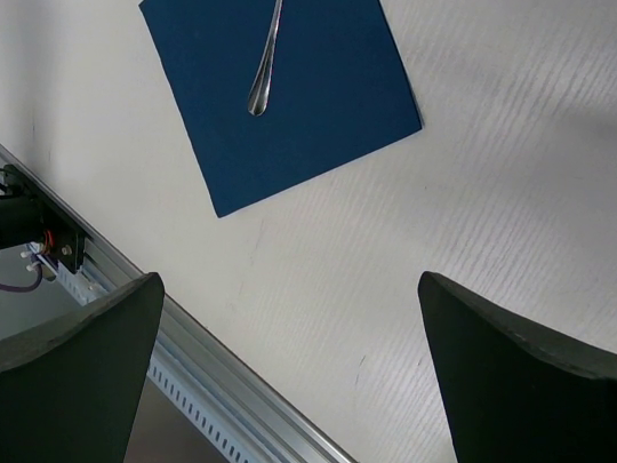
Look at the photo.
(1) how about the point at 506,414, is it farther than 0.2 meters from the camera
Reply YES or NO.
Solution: NO
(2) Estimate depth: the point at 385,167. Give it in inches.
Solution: The depth is 11.4 inches.
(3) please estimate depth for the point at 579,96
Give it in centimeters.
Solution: Somewhere near 22.3 centimeters.
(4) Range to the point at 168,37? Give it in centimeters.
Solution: That's 37.5 centimeters.
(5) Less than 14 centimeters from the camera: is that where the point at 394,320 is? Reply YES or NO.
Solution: NO
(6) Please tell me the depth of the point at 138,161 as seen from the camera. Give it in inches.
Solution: Approximately 17.4 inches.
